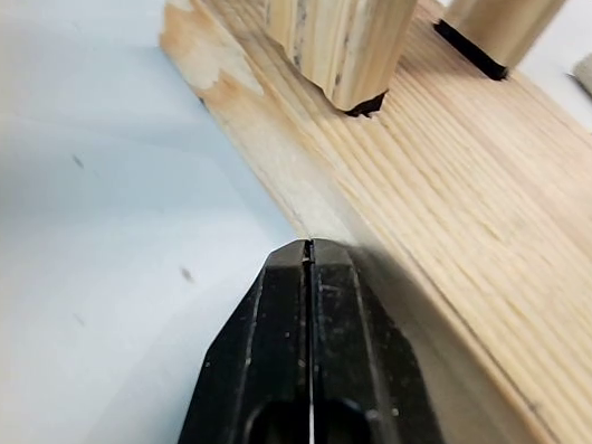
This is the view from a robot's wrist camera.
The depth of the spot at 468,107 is 0.141 m.
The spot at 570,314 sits 0.089 m from the camera.
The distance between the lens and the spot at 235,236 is 0.112 m.
